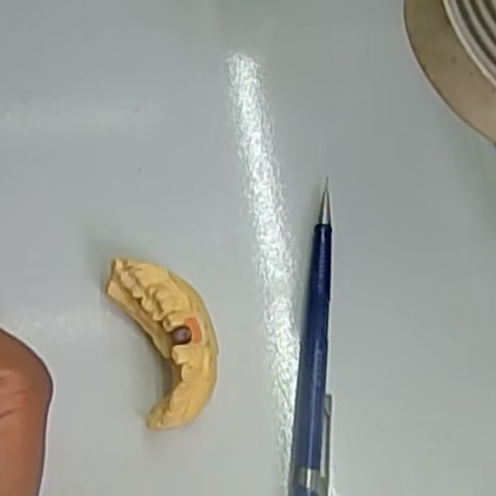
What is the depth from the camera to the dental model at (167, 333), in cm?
25.1
